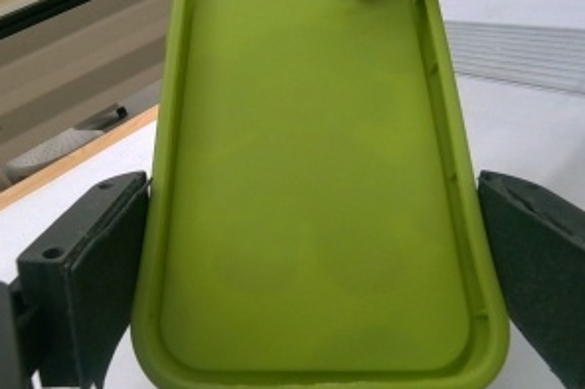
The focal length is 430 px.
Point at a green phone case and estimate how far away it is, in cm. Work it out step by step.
Position in the image: (311, 182)
Endpoints: (153, 170), (471, 170)
Size in pixels = 471 - 153 = 318 px
Physical size ~ 6.8 cm
Distance = focal length * physical size / size in pixels = 430 * 6.8 / 318 = 9.2 cm
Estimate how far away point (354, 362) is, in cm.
8.2
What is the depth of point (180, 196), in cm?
9.4
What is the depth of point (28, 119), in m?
1.329
